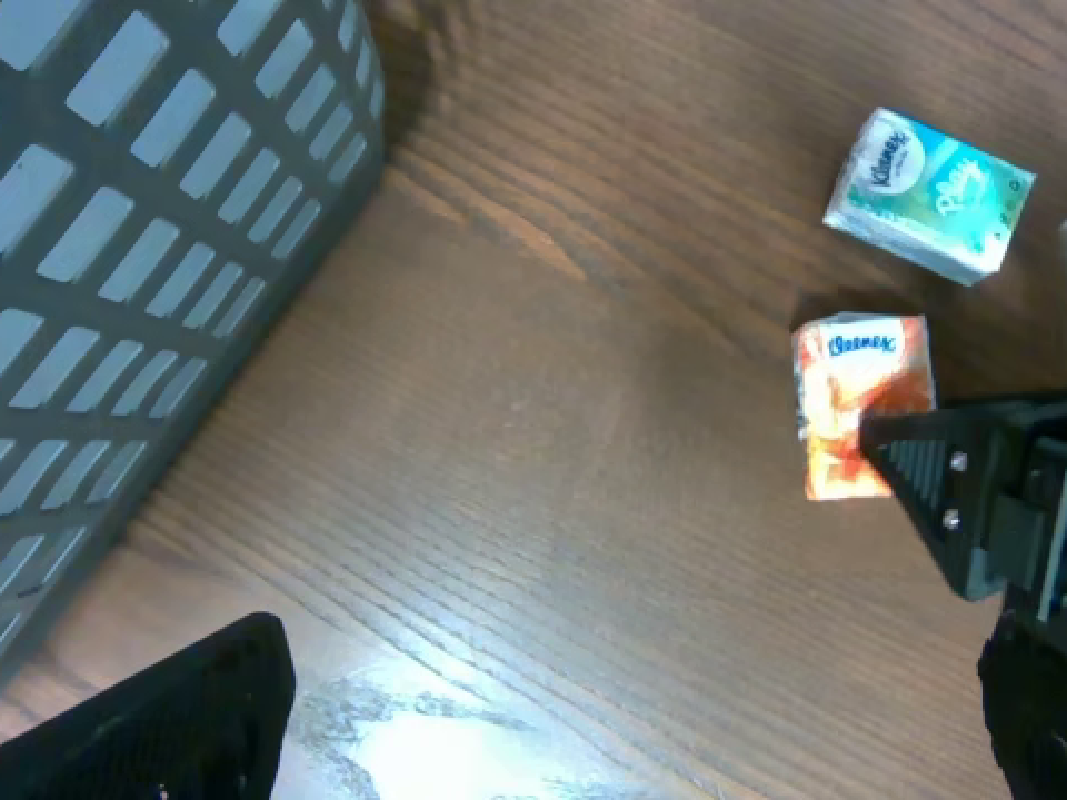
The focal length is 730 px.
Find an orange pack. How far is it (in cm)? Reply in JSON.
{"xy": [859, 352], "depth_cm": 29.8}
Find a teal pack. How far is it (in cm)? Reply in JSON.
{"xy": [928, 198], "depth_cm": 30.6}
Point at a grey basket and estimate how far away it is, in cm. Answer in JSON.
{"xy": [147, 134], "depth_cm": 17.7}
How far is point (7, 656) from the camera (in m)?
0.281
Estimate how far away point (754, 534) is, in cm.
31.5
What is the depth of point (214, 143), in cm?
20.1
